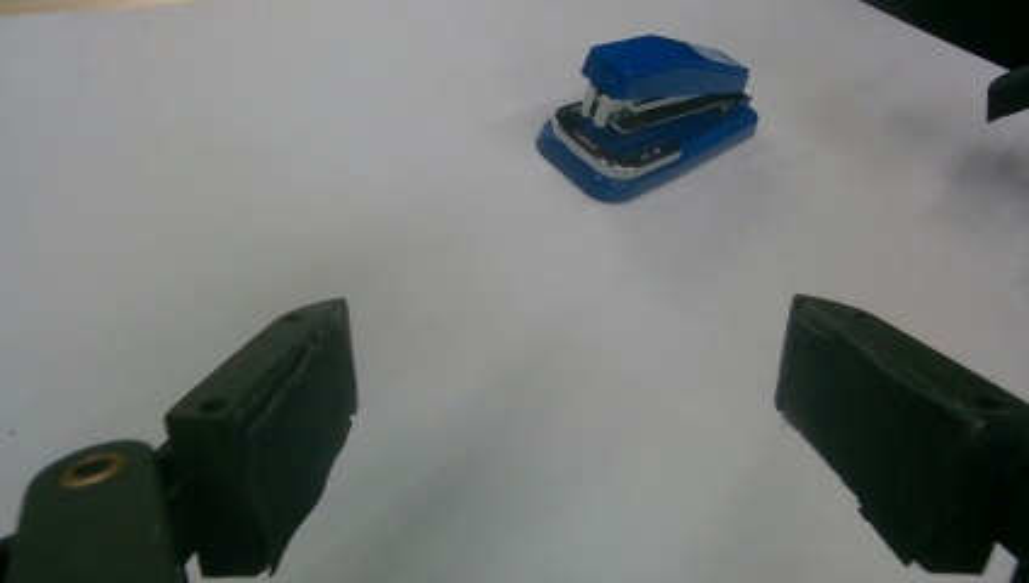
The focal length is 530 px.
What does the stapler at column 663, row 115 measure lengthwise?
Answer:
around 10.7 cm
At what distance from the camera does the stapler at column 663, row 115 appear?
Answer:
around 24.9 cm
